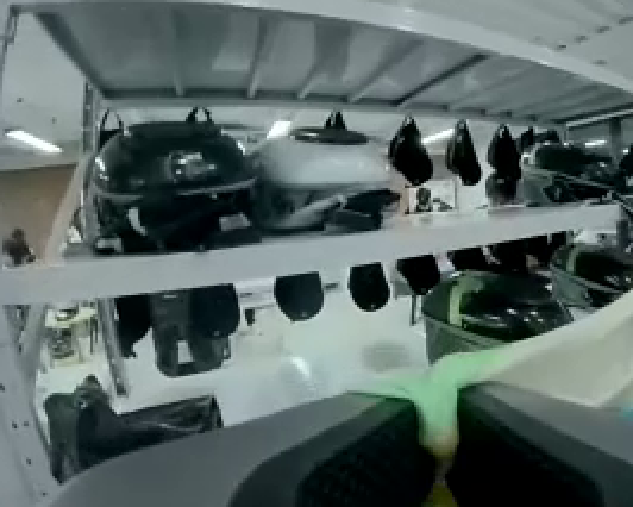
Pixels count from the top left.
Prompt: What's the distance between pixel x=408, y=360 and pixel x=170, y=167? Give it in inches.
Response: 33.0 in

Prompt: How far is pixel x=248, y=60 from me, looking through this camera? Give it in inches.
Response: 31.9 in

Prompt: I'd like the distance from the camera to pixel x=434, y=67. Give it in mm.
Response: 858 mm

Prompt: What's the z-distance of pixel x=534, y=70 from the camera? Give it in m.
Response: 0.755 m

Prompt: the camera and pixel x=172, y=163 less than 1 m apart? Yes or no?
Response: yes

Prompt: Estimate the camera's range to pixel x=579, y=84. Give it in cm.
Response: 83.5 cm

